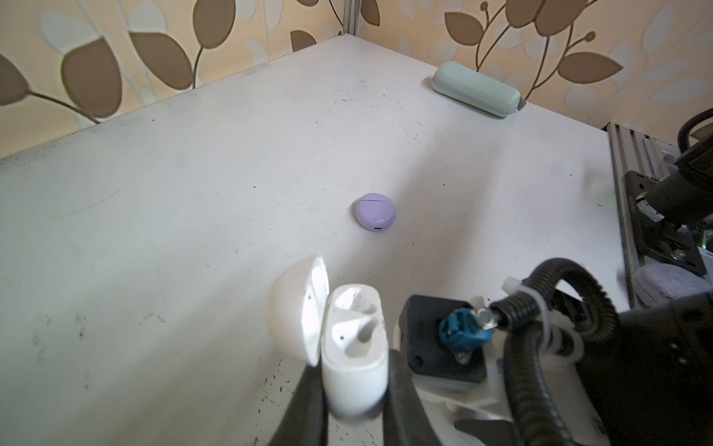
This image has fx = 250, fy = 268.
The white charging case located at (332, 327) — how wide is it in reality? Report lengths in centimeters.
Approx. 3.0 centimeters
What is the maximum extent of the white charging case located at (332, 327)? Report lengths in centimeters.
Approx. 4.9 centimeters
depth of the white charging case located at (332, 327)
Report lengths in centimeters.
Approx. 7.8 centimeters
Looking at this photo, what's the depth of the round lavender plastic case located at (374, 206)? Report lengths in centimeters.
Approx. 30.0 centimeters
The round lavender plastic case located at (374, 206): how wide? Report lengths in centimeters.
Approx. 4.7 centimeters
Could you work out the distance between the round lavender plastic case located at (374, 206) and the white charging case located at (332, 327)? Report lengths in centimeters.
Approx. 22.8 centimeters
